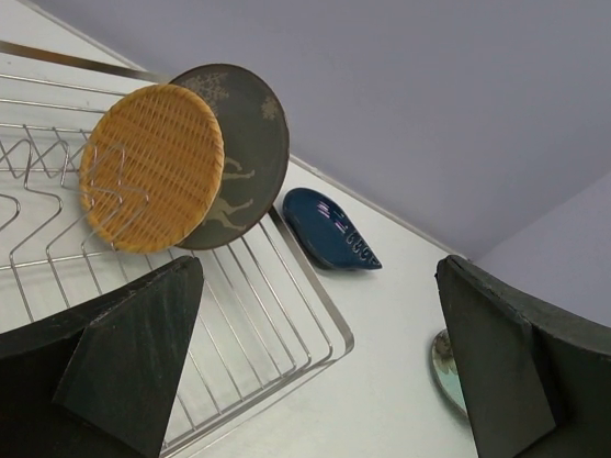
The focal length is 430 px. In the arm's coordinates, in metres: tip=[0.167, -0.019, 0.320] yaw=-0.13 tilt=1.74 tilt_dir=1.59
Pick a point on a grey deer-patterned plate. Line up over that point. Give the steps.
Grey deer-patterned plate: at (249, 112)
Going straight down, the gripper lands: below the picture
Gap right in the picture ≈ -0.006 m
Gap up in the picture ≈ 0.340 m
Picture right, in the arm's axes = (cos(yaw), sin(yaw)) = (cos(-0.13), sin(-0.13)) = (0.992, -0.130)
Picture up, in the arm's axes = (-sin(yaw), cos(yaw)) = (0.130, 0.992)
Move = gap right × picture right + gap up × picture up = -0.006 × (0.992, -0.130) + 0.340 × (0.130, 0.992) = (0.038, 0.338) m
Goal = tip + move = (0.167, -0.019) + (0.038, 0.338) = (0.205, 0.319) m
Length of the move = √(0.038² + 0.338²) = 0.340 m
Lined up before the move (within 0.02 m)? 0.340 ≥ 0.02, so no
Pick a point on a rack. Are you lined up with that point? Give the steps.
Rack: at (271, 331)
Going straight down, the gripper lands: below the picture
Gap right in the picture ≈ 0.162 m
Gap up in the picture ≈ 0.228 m
Picture right, in the arm's axes = (cos(yaw), sin(yaw)) = (cos(-0.13), sin(-0.13)) = (0.992, -0.130)
Picture up, in the arm's axes = (-sin(yaw), cos(yaw)) = (0.130, 0.992)
Move = gap right × picture right + gap up × picture up = 0.162 × (0.992, -0.130) + 0.228 × (0.130, 0.992) = (0.190, 0.205) m
Goal = tip + move = (0.167, -0.019) + (0.190, 0.205) = (0.357, 0.186) m
Length of the move = √(0.190² + 0.205²) = 0.280 m
Lined up (within 0.02 m)? 0.280 ≥ 0.02, so no
